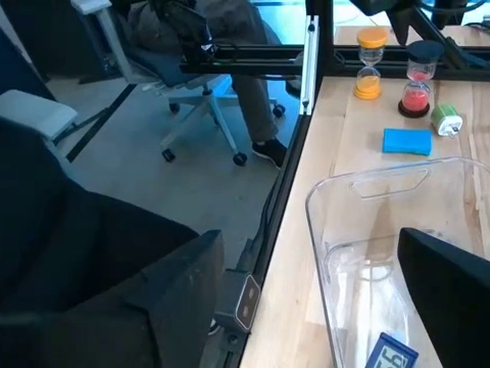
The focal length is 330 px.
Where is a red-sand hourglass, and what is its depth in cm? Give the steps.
Position in the image: (424, 50)
Edges: (414, 117), (427, 40)
Apparent size = √((427 − 414)² + (117 − 40)²) = 78 px
Physical size ≈ 10.7 cm
Depth = focal length × physical size / apparent size = 330 × 10.7 / 78 = 45.3 cm
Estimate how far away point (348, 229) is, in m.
0.392
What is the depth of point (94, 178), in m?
1.740
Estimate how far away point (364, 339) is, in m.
0.313
